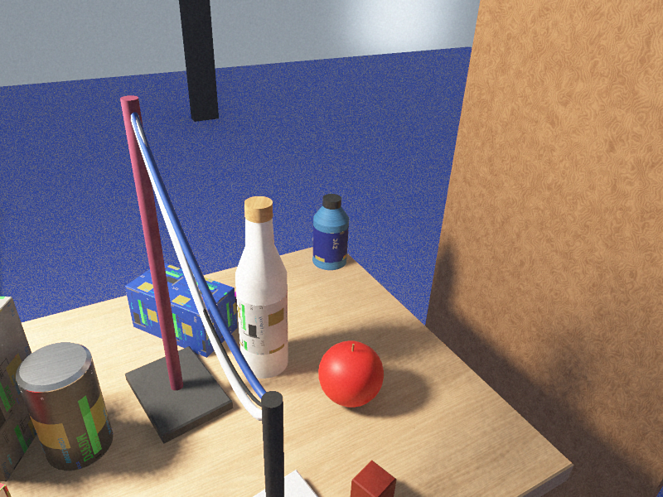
Seen from the camera, pixel (229,407) lies at a depth of 24.0 inches.
Going straight from the bottle near (330,234) to the box near (181,309) covers 10.7 inches.
Comparing pixel (418,271) and the bottle near (330,234), the more distant object is pixel (418,271).
The distance from the camera to the box near (181,309) is 26.0 inches.
In the depth comparison of pixel (349,370) and pixel (86,372), the closer one is pixel (86,372).
The image puts the can near (65,404) at a depth of 19.3 inches.
The distance from pixel (349,370) to pixel (520,453) is 8.2 inches.
